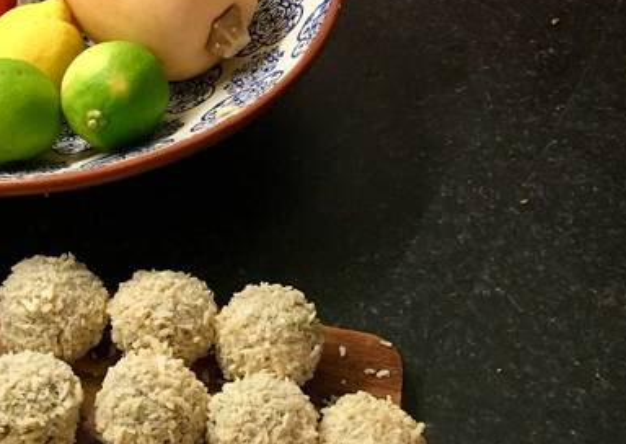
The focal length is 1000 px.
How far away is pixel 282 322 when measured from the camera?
58 cm

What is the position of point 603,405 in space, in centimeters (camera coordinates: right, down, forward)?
(18, 12, 65)

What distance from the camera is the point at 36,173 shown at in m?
0.63

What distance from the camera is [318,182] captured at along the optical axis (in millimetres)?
761

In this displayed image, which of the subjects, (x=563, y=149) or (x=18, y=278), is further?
(x=563, y=149)

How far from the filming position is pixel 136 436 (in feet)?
1.77

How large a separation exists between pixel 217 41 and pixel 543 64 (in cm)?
31

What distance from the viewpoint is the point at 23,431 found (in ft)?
1.75

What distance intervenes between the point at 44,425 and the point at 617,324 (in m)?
0.39

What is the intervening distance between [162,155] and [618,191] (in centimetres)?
36

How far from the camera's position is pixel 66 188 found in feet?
2.03

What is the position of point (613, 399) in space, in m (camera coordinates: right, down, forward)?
(0.19, 0.11, 0.65)

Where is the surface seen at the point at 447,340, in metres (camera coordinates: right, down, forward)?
(0.09, 0.08, 0.67)

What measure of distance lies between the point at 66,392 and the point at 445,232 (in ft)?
1.02

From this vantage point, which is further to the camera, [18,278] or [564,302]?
[564,302]

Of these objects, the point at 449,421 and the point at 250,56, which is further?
the point at 250,56

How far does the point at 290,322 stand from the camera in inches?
23.1

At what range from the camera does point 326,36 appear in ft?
2.35

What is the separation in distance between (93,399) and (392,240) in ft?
0.82

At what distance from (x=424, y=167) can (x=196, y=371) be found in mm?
268

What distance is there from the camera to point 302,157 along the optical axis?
0.78m
